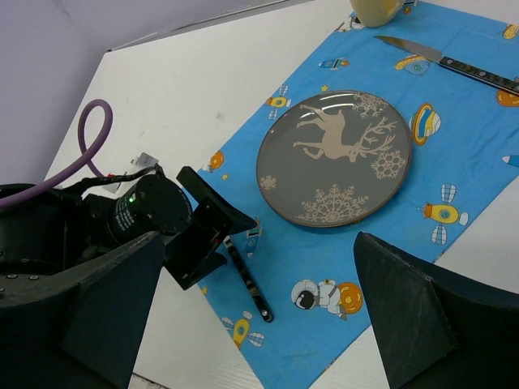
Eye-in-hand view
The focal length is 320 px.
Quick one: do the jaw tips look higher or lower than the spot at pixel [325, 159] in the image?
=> lower
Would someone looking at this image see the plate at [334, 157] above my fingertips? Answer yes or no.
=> yes
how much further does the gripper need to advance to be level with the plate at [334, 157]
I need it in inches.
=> about 9.7 inches
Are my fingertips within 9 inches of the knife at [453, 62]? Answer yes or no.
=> no
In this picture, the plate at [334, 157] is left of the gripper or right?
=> right
